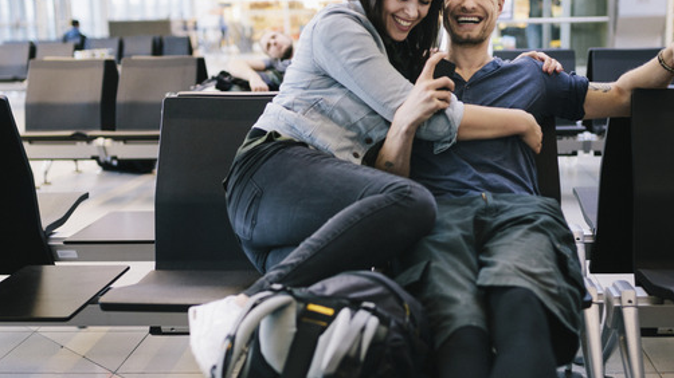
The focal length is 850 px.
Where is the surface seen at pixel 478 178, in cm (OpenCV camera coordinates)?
(34, -2, 206)

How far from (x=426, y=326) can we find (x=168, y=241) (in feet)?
3.97

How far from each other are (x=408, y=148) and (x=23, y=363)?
1650 mm

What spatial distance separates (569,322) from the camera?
1631 mm

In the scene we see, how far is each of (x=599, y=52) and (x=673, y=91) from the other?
10.4ft

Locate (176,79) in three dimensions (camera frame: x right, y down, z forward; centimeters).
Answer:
(-105, -72, 569)

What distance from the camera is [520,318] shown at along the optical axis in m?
1.54

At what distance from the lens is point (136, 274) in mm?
3881

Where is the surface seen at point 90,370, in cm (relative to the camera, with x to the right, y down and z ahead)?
(-79, 59, 278)

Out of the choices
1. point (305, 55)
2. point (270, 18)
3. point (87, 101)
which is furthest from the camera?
point (270, 18)

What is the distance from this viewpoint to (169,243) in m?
2.55

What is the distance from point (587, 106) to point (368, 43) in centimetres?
69

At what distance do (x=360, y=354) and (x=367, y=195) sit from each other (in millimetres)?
425

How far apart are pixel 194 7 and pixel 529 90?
1104 inches

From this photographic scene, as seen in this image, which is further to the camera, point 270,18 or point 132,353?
point 270,18

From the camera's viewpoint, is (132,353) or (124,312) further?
(132,353)

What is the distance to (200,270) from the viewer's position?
252 cm

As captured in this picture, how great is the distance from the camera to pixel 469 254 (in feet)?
5.78

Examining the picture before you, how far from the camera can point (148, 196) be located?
5.82m

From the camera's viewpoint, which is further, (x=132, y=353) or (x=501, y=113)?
(x=132, y=353)

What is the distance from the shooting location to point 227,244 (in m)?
2.53

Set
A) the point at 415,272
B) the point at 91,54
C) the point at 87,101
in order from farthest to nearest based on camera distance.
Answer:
the point at 91,54, the point at 87,101, the point at 415,272

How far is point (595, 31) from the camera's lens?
9.77m
